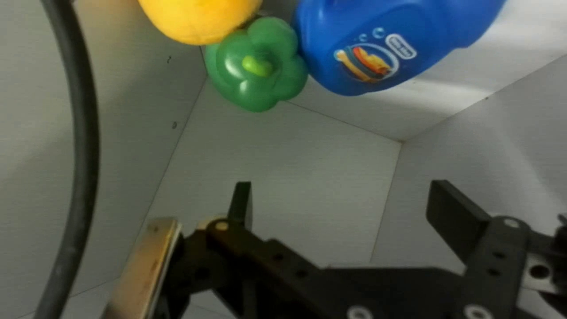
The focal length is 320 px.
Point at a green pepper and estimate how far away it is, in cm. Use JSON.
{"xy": [257, 69], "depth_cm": 17.4}
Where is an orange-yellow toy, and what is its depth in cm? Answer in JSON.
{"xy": [196, 21], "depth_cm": 16.8}
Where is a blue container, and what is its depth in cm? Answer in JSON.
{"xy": [373, 41], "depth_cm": 15.2}
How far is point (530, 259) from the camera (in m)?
0.112
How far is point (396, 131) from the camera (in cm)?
32.1
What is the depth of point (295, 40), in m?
0.177
